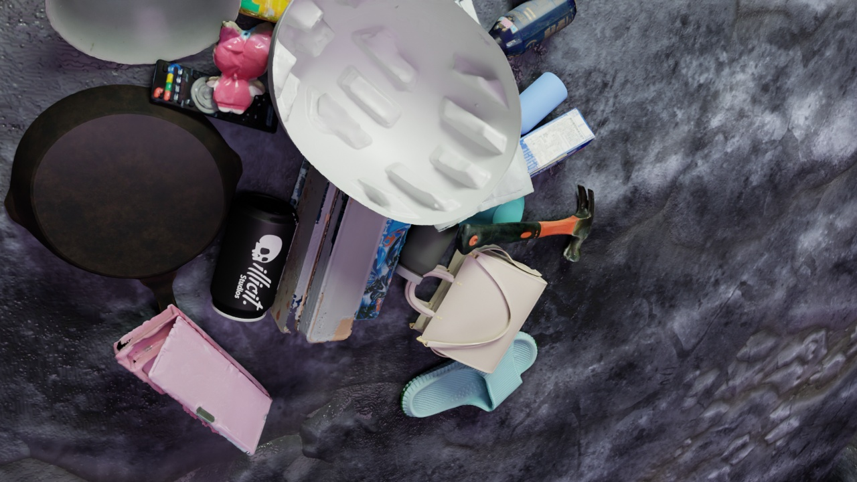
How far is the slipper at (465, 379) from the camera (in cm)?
106.4
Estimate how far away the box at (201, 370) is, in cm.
78.7
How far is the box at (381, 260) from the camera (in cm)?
81.5
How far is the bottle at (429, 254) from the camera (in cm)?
88.4
